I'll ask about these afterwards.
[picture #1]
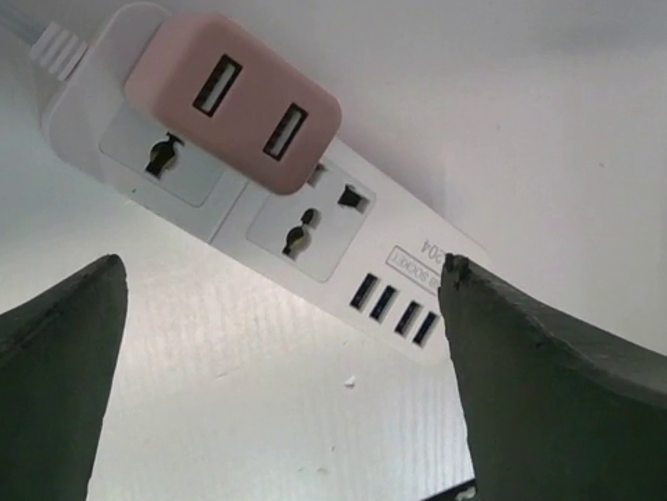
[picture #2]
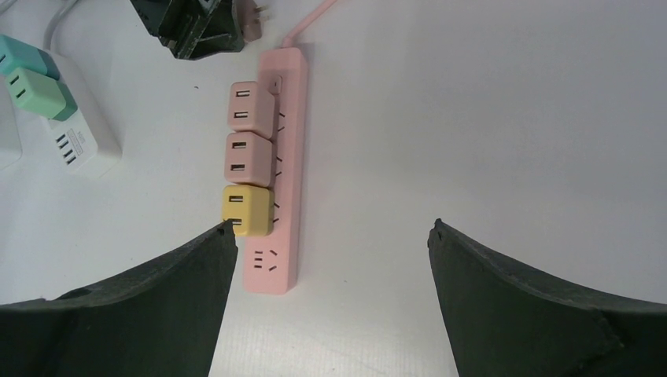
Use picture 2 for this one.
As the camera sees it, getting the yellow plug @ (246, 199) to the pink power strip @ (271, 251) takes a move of 1 centimeter to the right, 5 centimeters down and 4 centimeters forward.
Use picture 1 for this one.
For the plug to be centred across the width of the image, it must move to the right.
